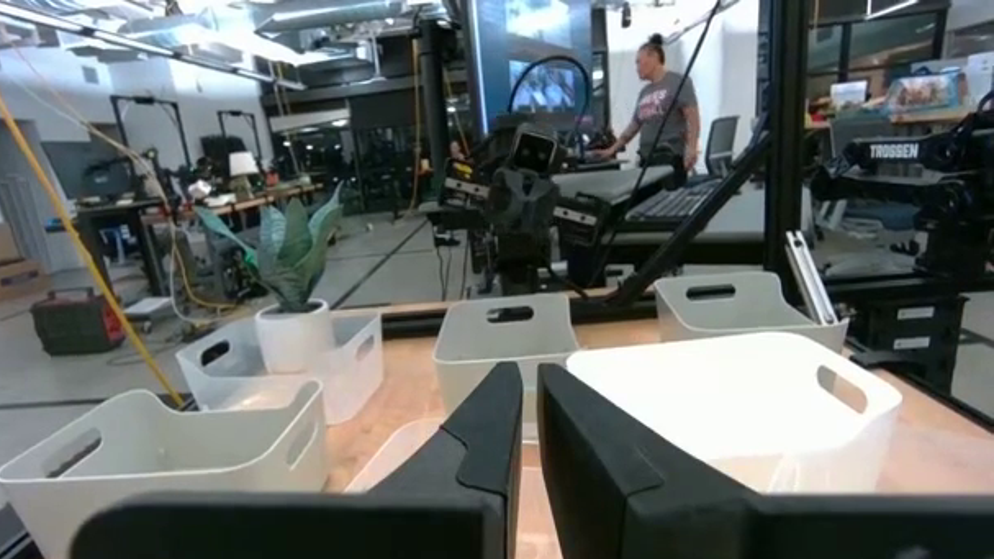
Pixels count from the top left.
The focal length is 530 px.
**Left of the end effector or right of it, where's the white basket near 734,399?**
right

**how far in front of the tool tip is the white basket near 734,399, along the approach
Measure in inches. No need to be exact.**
12

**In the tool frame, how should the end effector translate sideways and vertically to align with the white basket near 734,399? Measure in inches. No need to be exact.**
right by 8, down by 7

